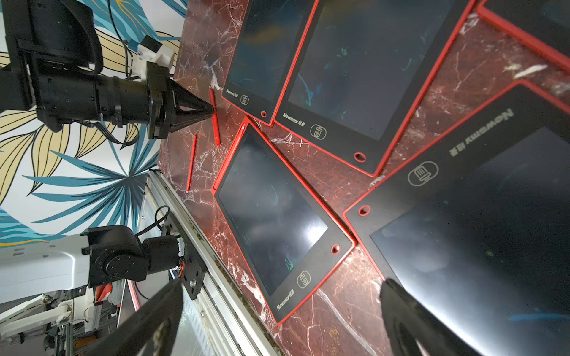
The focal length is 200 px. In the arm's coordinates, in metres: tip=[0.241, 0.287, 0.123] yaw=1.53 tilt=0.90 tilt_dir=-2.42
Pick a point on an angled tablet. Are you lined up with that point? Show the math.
Angled tablet: at (274, 27)
Where the gripper would land if it went straight down: (362, 250)
Gap right in the picture ≈ -0.100 m
Gap up in the picture ≈ 0.257 m
Picture right, in the arm's axes = (cos(yaw), sin(yaw)) = (cos(1.53), sin(1.53)) = (0.041, 0.999)
Picture up, in the arm's axes = (-sin(yaw), cos(yaw)) = (-0.999, 0.041)
Move = gap right × picture right + gap up × picture up = -0.100 × (0.041, 0.999) + 0.257 × (-0.999, 0.041) = (-0.261, -0.089) m
New position = tip + move = (0.241, 0.287) + (-0.261, -0.089) = (-0.020, 0.198) m
Length of the move = √((-0.261)² + (-0.089)²) = 0.276 m
Lined up (within 0.02 m)? 0.276 ≥ 0.02, so no
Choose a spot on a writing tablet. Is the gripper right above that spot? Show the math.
Writing tablet: at (375, 51)
Where the gripper would land if it went straight down: (362, 250)
Gap right in the picture ≈ 0.022 m
Gap up in the picture ≈ 0.165 m
Picture right, in the arm's axes = (cos(yaw), sin(yaw)) = (cos(1.53), sin(1.53)) = (0.041, 0.999)
Picture up, in the arm's axes = (-sin(yaw), cos(yaw)) = (-0.999, 0.041)
Move = gap right × picture right + gap up × picture up = 0.022 × (0.041, 0.999) + 0.165 × (-0.999, 0.041) = (-0.164, 0.029) m
New position = tip + move = (0.241, 0.287) + (-0.164, 0.029) = (0.077, 0.316) m
Length of the move = √((-0.164)² + 0.029²) = 0.167 m
Lined up (within 0.02 m)? 0.167 ≥ 0.02, so no
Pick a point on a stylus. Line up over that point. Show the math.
Stylus: at (212, 98)
Where the gripper would land if it went straight down: (362, 250)
Gap right in the picture ≈ -0.261 m
Gap up in the picture ≈ 0.221 m
Picture right, in the arm's axes = (cos(yaw), sin(yaw)) = (cos(1.53), sin(1.53)) = (0.041, 0.999)
Picture up, in the arm's axes = (-sin(yaw), cos(yaw)) = (-0.999, 0.041)
Move = gap right × picture right + gap up × picture up = -0.261 × (0.041, 0.999) + 0.221 × (-0.999, 0.041) = (-0.231, -0.252) m
New position = tip + move = (0.241, 0.287) + (-0.231, -0.252) = (0.010, 0.035) m
Length of the move = √((-0.231)² + (-0.252)²) = 0.342 m
Lined up before the move (within 0.02 m)? 0.342 ≥ 0.02, so no
